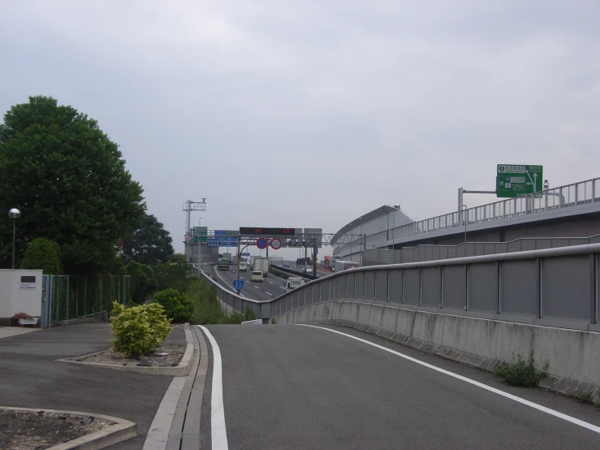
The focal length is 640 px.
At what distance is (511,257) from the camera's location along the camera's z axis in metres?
11.1

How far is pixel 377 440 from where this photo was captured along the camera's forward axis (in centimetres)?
677

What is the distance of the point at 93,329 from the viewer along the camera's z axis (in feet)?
73.3

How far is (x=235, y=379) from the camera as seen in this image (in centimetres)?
1075

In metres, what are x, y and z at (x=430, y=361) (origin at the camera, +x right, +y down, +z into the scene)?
(2.58, 2.69, 12.72)

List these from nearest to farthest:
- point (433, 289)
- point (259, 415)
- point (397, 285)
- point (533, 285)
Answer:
point (259, 415)
point (533, 285)
point (433, 289)
point (397, 285)

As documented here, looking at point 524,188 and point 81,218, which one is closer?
point 81,218

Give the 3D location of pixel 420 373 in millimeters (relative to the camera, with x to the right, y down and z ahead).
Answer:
(2084, 2570, 11156)

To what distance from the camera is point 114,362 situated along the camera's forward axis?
11.7 meters

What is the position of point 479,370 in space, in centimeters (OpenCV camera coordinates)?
(317, 258, 1137)

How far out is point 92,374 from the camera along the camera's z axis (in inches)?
409

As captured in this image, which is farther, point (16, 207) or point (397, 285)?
point (16, 207)

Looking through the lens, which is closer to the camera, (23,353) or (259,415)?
(259,415)

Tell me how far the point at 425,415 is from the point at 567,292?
321 centimetres

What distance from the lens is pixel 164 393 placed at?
941 cm

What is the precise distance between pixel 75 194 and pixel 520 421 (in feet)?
76.9

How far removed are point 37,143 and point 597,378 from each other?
2377 cm

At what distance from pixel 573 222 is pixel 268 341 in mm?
21001

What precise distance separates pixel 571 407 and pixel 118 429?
5589 mm

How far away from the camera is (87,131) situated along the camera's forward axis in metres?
28.0

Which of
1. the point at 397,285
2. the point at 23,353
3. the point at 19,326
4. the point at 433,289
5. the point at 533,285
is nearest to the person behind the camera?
the point at 533,285

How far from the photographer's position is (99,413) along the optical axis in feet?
25.1

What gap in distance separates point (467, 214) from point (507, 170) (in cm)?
363
